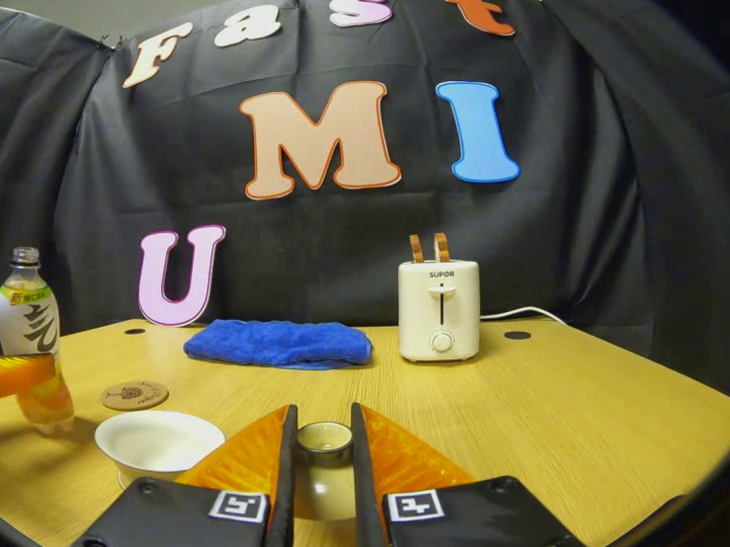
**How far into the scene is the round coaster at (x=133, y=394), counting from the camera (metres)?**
0.309 m

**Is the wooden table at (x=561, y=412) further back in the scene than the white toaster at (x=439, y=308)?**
no

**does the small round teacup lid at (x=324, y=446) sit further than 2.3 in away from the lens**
yes

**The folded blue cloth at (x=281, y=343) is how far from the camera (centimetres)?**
54.1 cm

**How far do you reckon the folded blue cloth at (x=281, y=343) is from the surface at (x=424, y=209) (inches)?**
18.4 in

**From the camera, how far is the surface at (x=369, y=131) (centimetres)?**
71.9 cm

